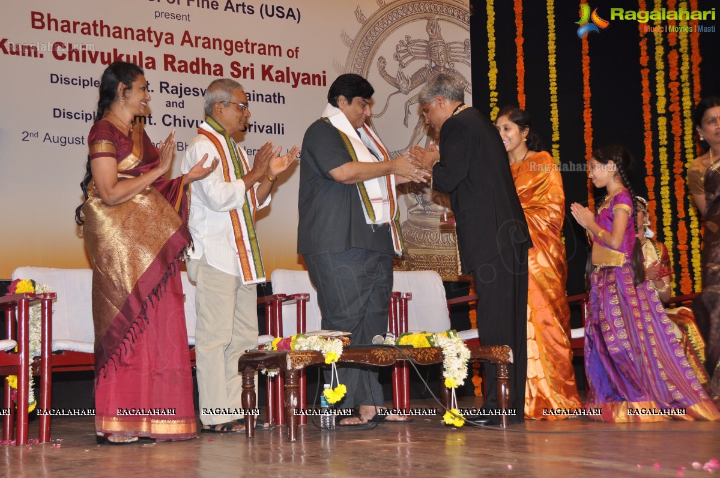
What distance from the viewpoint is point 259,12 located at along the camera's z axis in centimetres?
536

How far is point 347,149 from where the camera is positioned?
156 inches

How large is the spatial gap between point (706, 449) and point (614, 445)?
31cm

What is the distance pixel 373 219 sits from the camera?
391 cm

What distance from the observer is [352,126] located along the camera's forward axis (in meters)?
4.09

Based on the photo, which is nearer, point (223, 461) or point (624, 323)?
point (223, 461)

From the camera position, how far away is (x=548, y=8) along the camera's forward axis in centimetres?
640

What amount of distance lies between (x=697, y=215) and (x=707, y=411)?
2919 mm

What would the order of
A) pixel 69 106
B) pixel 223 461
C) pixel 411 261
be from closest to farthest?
pixel 223 461
pixel 69 106
pixel 411 261

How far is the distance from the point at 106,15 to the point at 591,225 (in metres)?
3.19

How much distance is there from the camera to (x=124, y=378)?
3328 millimetres

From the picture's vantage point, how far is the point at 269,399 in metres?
3.88

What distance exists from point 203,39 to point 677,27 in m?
3.96

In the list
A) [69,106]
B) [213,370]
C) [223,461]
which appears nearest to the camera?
[223,461]

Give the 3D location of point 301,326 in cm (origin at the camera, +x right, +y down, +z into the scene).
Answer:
(-32, 48, 430)

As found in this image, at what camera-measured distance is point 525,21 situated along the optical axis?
634cm

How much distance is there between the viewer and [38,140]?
4.64 meters

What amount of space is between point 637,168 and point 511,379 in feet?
11.7

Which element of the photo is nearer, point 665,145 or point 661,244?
point 661,244

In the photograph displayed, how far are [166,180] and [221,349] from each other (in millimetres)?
832

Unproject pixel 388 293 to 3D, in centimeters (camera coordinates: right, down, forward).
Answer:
(15, 28, 403)

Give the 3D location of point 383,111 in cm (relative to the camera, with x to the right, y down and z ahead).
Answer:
(17, -94, 577)

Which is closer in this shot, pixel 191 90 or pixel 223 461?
pixel 223 461
